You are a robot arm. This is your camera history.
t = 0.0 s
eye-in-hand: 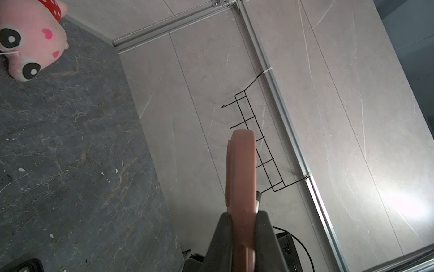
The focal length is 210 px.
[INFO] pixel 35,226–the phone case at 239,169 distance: 15.8 inches
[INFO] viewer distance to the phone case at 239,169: 3.5 inches
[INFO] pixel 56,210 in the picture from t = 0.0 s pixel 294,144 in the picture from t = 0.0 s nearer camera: pixel 56,210 in the picture from t = 0.0 s
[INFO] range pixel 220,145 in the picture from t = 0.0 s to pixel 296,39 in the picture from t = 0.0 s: 18.1 inches
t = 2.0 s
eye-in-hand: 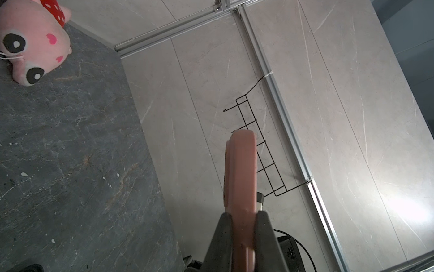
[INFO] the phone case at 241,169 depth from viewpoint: 3.5 inches
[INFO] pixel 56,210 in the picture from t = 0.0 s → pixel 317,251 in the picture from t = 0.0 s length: 28.6 inches
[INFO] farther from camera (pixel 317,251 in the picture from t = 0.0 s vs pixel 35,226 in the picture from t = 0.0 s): pixel 317,251 in the picture from t = 0.0 s
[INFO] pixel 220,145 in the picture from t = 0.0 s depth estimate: 30.3 inches
